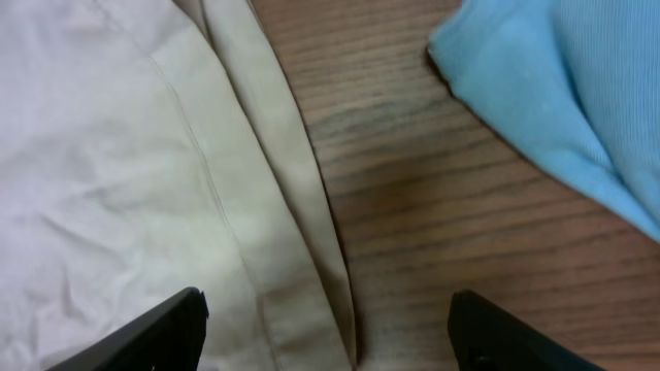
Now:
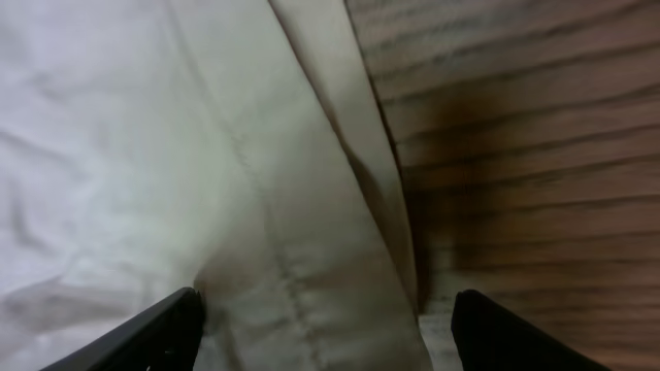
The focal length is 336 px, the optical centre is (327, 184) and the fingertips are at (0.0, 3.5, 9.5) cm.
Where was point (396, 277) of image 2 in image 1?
[344, 343]
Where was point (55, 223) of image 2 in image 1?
[95, 300]
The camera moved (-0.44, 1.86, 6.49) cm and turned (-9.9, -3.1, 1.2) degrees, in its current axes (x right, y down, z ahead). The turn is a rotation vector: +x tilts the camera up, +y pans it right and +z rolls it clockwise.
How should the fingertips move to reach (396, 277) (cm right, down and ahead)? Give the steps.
In image 1: (344, 343)
Lens distortion: small
With the camera's turn undone = (344, 343) rotated by (9.9, 3.1, -1.2) degrees = (363, 277)
Disparity in x = 363 − 396 = -33 px
Pixels from centre = 363 − 327 = 36 px
Depth = (focal length × move right − pixels from centre × move ahead) / disparity = (336 × (-0.44) − 36 × 6.49) / (-33) = (-147.84 − 233.64) / (-33) = -381.48 / (-33) = 11.6 cm
Right of the camera = (x − centre x) × depth / focal length = (396 − 327) × 11.6 / 336 = 2.4 cm
Down from the camera = (y − centre y) × depth / focal length = (277 − 184) × 11.6 / 336 = 3.2 cm
Offset = (right, down, depth) − fingertips = (2.4, 3.2, 11.6) − (0.0, 3.5, 9.5) = (2.4, -0.3, 2.1) cm
Between the fingers? no
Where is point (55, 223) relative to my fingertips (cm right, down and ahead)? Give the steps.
In image 1: (95, 300)
Lens distortion: small
With the camera's turn undone = (95, 300) rotated by (9.9, 3.1, -1.2) degrees = (132, 240)
Disparity in x = 132 − 55 = 77 px
Pixels from centre = 132 − 327 = -195 px
Depth = (focal length × move right − pixels from centre × move ahead) / disparity = (336 × (-0.44) − (-195) × 6.49) / 77 = (-147.84 − (-1265.55)) / 77 = 1117.71 / 77 = 14.5 cm
Right of the camera ≈ -11.9 cm
Down from the camera ≈ 1.7 cm
Offset = (right, down, depth) − fingertips = (-11.9, 1.7, 14.5) − (0.0, 3.5, 9.5) = (-11.9, -1.8, 5.0) cm
Between the fingers? no
